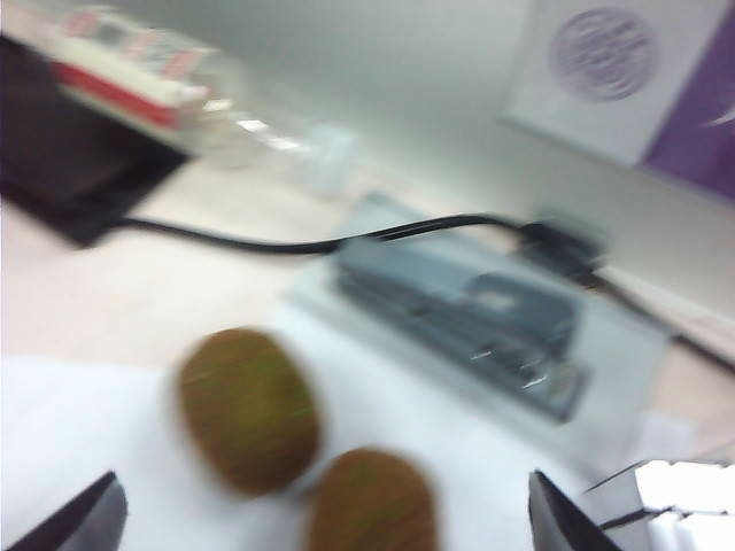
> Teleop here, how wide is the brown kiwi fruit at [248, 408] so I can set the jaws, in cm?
5 cm
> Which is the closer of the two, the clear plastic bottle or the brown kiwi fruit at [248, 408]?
the brown kiwi fruit
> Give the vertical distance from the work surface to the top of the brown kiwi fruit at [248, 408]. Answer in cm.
5 cm
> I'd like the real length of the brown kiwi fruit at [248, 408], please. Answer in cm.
7 cm
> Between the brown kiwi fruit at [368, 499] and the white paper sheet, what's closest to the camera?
the brown kiwi fruit
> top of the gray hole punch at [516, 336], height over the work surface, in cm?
6 cm
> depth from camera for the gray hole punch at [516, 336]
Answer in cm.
22 cm
